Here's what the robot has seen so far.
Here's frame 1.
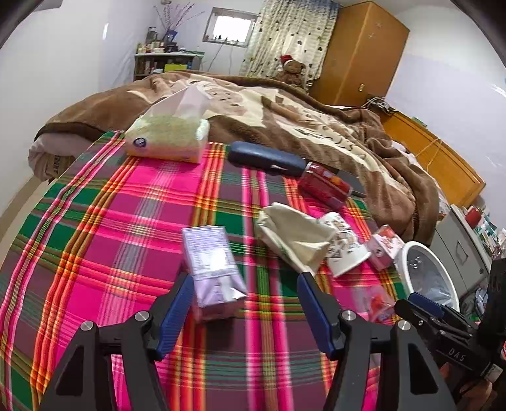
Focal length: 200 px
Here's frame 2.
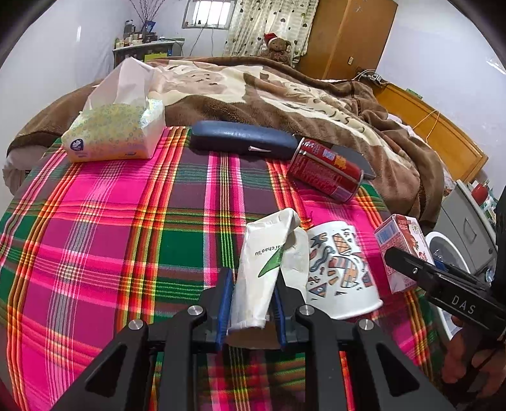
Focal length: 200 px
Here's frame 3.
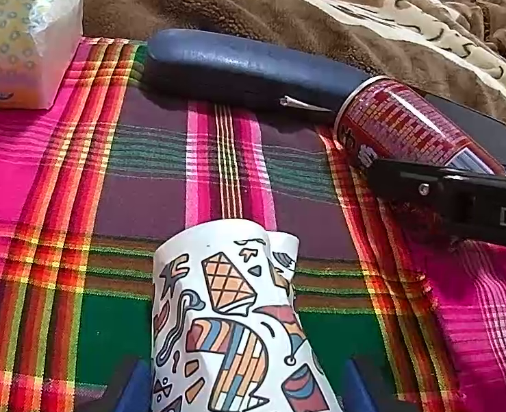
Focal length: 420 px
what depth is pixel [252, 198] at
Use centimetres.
19.0 cm
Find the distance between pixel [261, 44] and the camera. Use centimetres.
24.8 cm
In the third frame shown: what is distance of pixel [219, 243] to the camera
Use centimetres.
12.9 cm
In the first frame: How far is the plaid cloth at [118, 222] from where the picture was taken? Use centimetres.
20.1 cm
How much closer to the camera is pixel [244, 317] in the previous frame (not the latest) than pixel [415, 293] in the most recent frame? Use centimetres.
9.4 cm
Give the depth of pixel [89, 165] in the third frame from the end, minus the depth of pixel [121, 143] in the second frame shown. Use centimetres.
7.2 cm
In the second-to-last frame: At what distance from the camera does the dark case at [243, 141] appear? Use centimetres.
24.8 cm
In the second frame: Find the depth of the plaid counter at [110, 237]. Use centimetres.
14.0 cm
